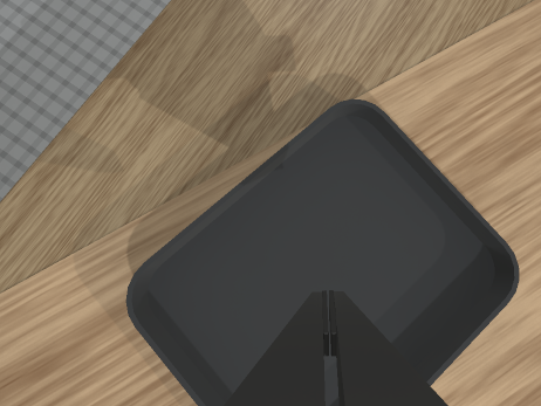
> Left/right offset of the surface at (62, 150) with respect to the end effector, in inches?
6.1 left
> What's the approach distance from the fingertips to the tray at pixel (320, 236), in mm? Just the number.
73
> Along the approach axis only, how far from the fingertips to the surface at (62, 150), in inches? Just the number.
3.5
